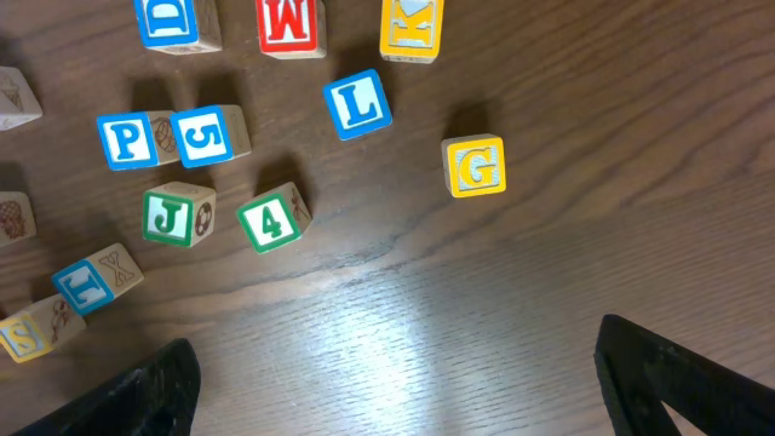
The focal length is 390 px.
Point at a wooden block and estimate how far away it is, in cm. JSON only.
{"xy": [98, 279], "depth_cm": 24.0}
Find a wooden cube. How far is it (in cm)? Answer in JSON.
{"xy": [178, 207], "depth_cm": 22.7}
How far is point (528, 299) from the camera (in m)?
0.268
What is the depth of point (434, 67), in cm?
23.0
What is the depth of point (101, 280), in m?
0.240
